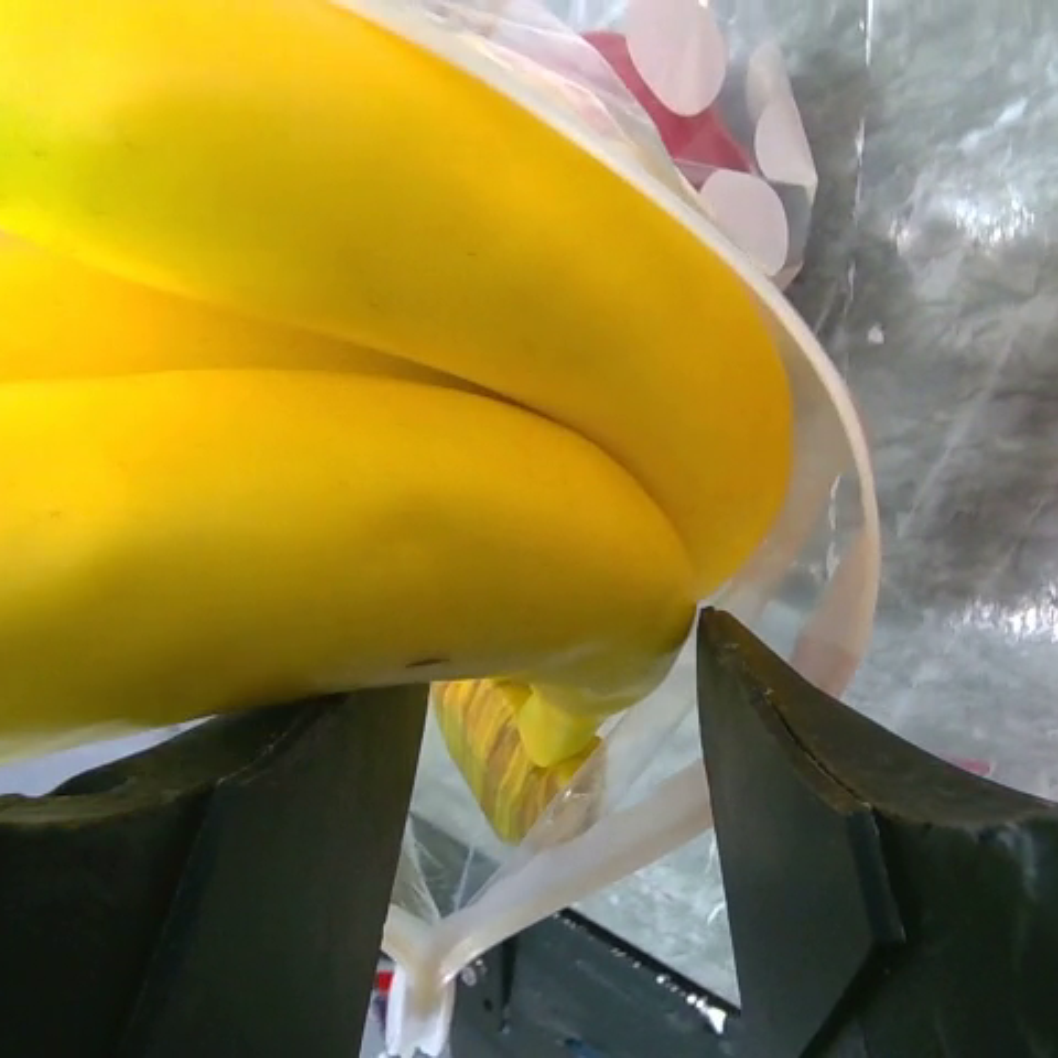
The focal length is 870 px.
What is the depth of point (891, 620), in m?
0.266
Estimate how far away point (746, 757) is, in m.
0.103
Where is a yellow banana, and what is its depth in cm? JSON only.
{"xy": [272, 159], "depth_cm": 7.6}
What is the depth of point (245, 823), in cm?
7.4
